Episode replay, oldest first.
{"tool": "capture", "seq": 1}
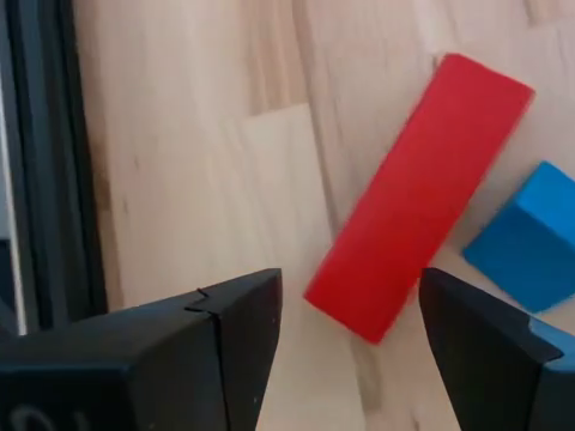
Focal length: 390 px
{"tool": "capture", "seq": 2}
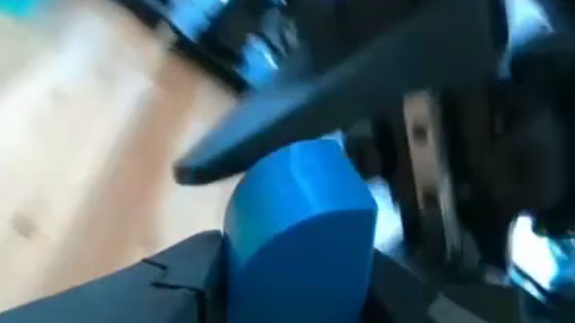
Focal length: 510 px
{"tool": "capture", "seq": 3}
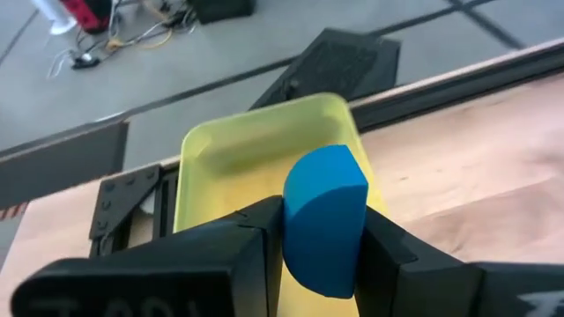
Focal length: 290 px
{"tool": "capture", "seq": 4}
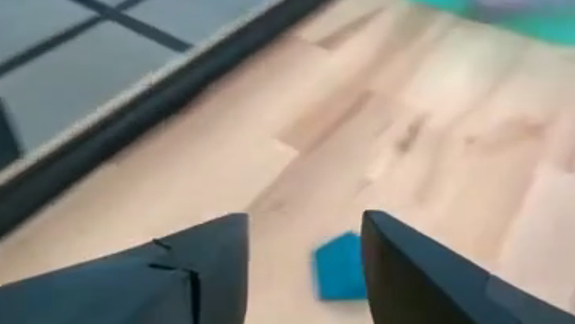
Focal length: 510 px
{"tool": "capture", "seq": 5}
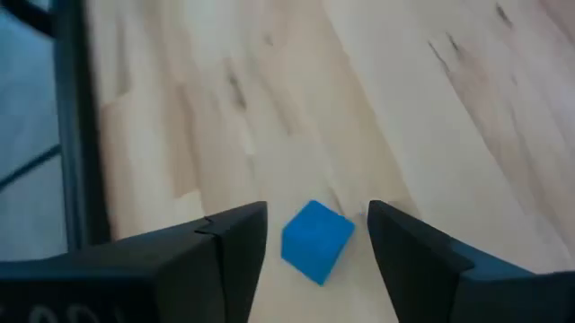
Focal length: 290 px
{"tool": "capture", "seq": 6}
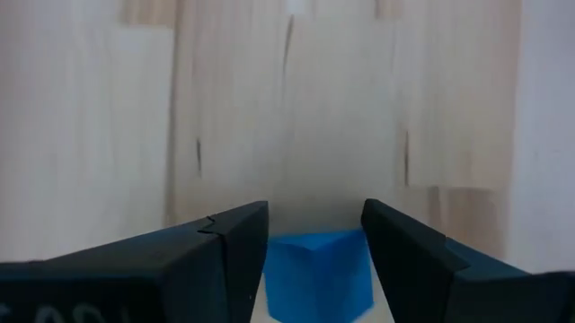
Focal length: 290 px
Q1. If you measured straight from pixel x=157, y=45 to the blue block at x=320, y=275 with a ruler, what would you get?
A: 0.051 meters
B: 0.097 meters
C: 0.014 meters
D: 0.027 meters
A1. B

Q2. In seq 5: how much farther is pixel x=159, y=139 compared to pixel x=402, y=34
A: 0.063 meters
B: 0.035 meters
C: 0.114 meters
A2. A

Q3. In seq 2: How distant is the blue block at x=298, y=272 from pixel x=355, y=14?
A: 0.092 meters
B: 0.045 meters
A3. A

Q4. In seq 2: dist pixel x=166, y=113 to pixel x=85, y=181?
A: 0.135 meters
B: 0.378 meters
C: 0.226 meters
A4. A

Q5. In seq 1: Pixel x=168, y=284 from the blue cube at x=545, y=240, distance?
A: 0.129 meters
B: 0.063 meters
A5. A

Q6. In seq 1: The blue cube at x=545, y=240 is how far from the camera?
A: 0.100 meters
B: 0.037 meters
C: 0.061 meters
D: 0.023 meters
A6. A

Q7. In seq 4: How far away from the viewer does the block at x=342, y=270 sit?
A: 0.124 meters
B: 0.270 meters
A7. B

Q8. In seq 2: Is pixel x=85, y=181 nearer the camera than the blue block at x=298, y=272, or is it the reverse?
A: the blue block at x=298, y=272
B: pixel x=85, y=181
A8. A

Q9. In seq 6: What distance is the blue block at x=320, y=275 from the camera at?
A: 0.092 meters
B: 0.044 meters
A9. A

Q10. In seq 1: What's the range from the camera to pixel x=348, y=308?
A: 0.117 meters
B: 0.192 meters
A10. A

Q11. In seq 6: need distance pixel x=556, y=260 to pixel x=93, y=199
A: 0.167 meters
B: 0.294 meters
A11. A

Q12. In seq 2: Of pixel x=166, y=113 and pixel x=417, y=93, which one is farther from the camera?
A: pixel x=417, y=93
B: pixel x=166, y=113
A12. B

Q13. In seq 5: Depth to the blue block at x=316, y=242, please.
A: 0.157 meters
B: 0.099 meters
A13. A

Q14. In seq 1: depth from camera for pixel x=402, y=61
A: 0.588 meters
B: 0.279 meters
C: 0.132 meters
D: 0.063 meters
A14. C

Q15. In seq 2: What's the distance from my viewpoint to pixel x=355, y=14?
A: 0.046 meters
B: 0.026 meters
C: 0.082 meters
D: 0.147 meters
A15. D

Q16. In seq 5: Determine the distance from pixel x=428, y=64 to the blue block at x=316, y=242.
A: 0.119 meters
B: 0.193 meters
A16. A

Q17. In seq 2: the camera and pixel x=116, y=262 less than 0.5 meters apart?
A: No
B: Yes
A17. B

